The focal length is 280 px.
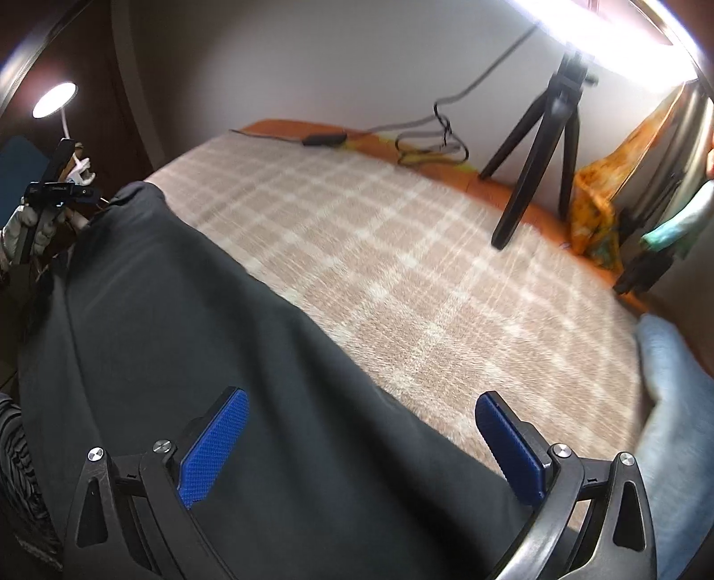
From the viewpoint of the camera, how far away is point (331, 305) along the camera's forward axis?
7.47 inches

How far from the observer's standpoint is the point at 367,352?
0.557 feet

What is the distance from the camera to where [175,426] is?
0.429 ft

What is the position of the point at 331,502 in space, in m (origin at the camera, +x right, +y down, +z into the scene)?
(-0.012, 0.101, 0.110)

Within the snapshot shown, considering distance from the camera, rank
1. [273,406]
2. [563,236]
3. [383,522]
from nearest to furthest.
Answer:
[383,522], [273,406], [563,236]

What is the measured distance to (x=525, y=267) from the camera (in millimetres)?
205

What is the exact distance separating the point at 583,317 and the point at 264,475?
10.36 inches

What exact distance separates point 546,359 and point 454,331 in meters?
0.075

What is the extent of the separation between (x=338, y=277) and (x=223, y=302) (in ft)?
0.284

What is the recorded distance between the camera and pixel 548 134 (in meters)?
0.163

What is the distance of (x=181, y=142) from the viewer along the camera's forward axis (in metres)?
0.828

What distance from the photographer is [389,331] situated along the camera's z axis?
0.583 feet

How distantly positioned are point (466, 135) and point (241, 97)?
0.497 m

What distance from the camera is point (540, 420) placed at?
5.36 inches

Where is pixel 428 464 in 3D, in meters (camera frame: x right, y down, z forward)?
(0.036, 0.080, 0.113)

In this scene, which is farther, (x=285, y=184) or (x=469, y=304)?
(x=285, y=184)

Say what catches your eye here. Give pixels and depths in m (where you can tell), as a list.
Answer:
- tripod (546,141): 0.167 m
- checked bed cover (402,267): 0.207 m
- pants (188,348): 0.165 m
- blue cloth (670,402)

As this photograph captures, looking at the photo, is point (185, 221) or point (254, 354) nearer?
point (254, 354)
